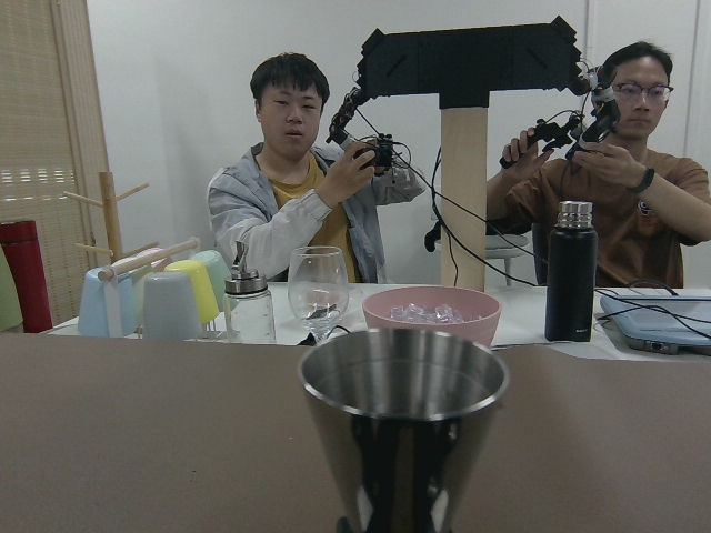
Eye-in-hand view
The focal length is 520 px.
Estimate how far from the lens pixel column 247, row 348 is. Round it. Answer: 22 in.
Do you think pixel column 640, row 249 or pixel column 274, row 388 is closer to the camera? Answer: Pixel column 274, row 388.
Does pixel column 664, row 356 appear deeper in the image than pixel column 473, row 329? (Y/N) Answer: Y.
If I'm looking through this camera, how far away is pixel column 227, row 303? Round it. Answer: 25 in.
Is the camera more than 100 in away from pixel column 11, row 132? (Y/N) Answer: N.
